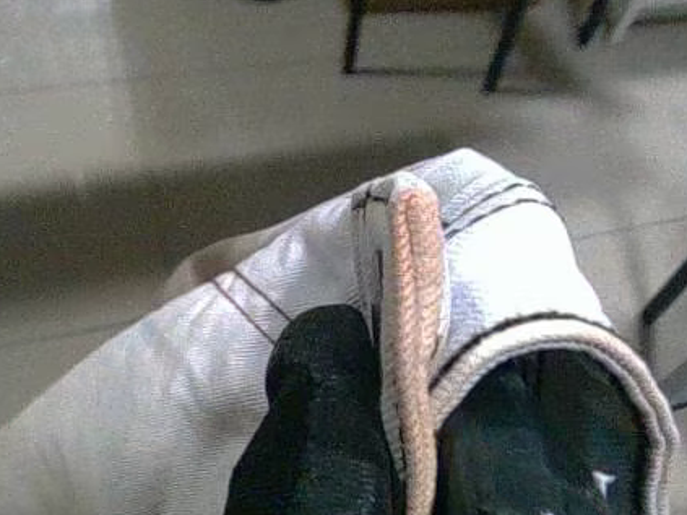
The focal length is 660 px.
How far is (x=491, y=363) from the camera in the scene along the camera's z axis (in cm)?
6.7

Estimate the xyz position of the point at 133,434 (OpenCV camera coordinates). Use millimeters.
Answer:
(-40, 34, 122)

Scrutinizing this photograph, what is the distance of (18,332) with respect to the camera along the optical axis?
0.886m

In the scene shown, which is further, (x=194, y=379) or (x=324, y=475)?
(x=194, y=379)

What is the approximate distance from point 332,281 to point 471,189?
29 mm

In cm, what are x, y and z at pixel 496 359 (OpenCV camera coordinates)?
(1.6, 1.1, 6.7)

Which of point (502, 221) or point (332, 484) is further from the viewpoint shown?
point (502, 221)

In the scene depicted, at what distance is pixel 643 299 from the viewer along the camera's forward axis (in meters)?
1.052

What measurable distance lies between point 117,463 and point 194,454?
19 mm

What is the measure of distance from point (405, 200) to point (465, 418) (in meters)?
0.025

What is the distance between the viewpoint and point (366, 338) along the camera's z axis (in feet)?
0.257

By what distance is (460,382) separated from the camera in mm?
65

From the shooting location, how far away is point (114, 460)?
12.3cm

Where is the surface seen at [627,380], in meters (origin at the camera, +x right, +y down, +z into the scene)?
(0.032, 0.014, 0.073)

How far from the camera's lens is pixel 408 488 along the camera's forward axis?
6.2 cm

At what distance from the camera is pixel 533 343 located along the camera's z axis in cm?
6.8

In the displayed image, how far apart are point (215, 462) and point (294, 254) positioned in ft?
0.129

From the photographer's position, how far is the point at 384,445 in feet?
0.207

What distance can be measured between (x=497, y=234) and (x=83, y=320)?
909mm
